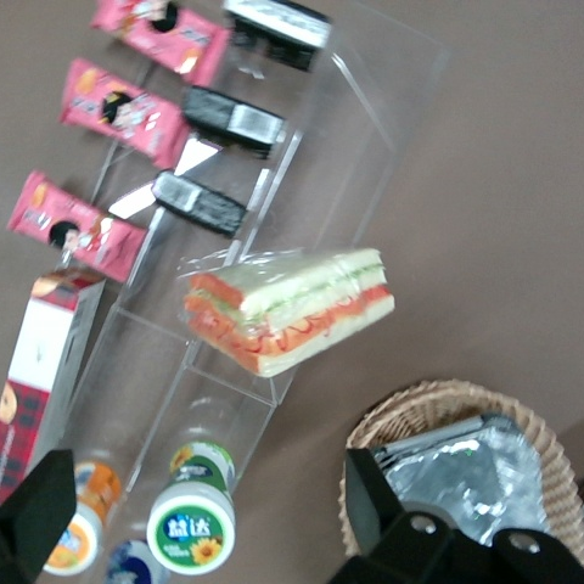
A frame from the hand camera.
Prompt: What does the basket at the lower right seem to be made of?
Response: It seems to be made of woven wicker.

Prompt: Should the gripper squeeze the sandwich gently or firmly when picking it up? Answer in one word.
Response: Gently

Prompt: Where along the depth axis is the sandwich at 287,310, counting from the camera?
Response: 0.260 m

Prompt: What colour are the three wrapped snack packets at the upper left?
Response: Mostly pink

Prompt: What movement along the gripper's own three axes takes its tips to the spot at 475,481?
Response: right 0.244 m, then down 0.179 m, then forward 0.301 m

